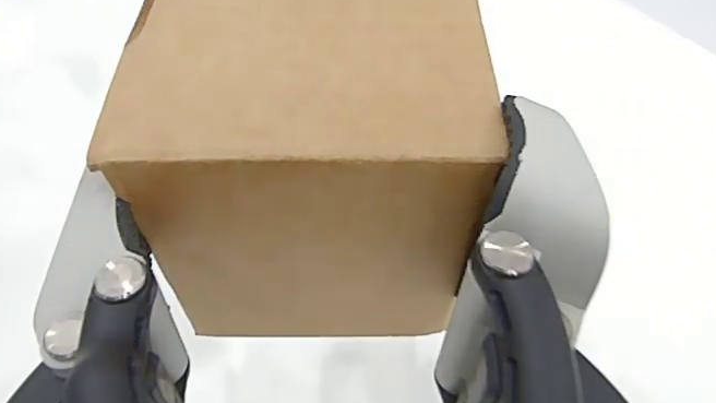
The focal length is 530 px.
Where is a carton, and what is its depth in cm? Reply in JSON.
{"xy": [299, 130], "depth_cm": 9.8}
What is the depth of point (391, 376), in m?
0.247
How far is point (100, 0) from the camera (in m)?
0.490
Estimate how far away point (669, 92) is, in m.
0.351
